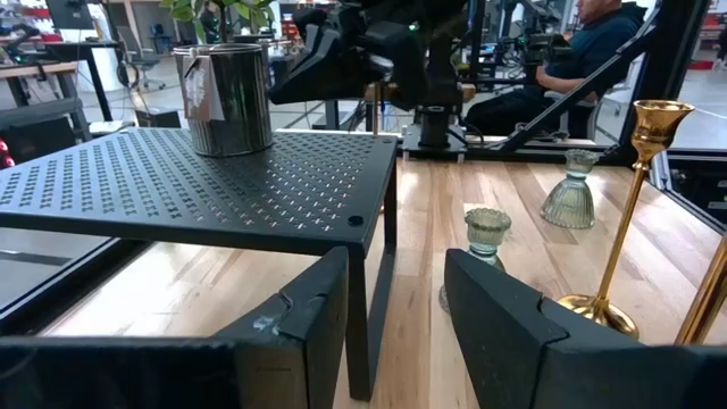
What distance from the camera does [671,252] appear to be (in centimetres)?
51.1

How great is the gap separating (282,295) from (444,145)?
0.81 meters

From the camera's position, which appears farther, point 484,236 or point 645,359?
point 484,236

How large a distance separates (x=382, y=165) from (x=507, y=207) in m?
0.38

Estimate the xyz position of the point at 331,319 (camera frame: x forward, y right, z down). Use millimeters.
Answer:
(77, -7, 23)

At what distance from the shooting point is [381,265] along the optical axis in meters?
0.48

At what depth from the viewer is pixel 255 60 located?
35.4 cm

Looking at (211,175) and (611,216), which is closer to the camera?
(211,175)

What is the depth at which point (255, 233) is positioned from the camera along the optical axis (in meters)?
0.25

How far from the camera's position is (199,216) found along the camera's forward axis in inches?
10.58

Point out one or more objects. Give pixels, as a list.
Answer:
- dark shirt (592, 44)

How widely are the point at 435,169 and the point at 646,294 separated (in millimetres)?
460

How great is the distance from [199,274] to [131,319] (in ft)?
0.32

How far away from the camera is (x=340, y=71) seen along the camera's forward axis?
331 millimetres

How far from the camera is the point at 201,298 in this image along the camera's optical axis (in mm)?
432

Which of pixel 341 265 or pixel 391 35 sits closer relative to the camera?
pixel 341 265

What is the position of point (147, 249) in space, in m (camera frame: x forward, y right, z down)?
(0.523, -0.314, 0.058)

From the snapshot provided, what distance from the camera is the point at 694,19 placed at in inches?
26.52
